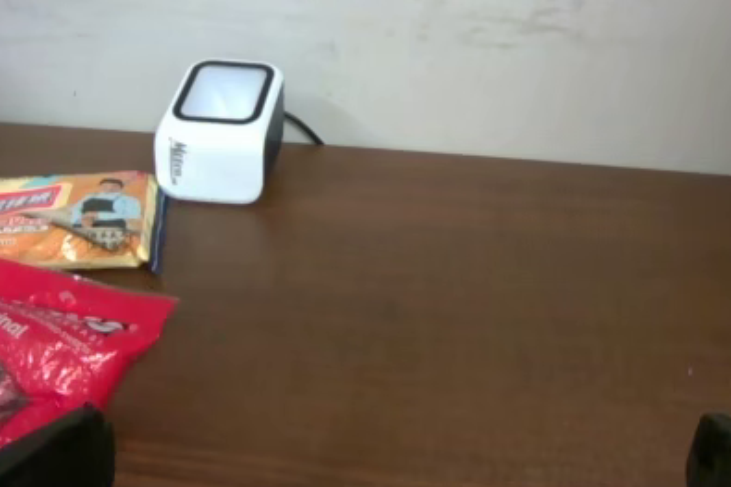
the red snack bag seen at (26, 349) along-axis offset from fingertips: 16 cm.
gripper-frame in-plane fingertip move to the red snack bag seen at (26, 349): Left by 18 cm / down by 10 cm.
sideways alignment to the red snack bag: Left by 18 cm.
